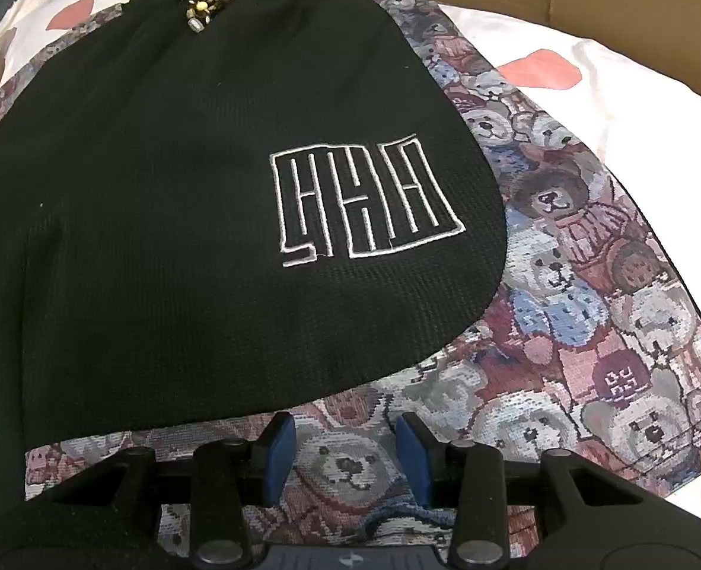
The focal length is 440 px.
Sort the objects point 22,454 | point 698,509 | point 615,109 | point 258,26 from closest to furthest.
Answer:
point 698,509, point 22,454, point 615,109, point 258,26

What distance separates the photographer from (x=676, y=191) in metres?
0.197

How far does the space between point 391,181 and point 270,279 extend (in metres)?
0.076

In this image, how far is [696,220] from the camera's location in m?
0.185

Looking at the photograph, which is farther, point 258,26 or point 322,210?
point 258,26

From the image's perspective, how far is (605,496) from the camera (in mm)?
67

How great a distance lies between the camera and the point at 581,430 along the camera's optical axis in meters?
0.139

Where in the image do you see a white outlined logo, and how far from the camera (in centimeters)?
[364,198], 20.6 centimeters

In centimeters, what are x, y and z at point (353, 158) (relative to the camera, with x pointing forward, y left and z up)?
(22.2, -0.1, 6.6)

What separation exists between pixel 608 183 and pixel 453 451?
0.552ft

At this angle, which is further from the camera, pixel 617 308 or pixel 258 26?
pixel 258 26

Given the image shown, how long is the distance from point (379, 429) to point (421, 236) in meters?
0.086

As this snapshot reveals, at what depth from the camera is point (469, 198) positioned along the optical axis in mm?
201

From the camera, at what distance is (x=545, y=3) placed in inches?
12.45

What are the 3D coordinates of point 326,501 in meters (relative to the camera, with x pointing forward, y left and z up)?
(0.135, 0.008, -0.072)

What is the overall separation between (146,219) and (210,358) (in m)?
0.092

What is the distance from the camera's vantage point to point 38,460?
14.4 cm

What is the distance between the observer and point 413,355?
0.532ft
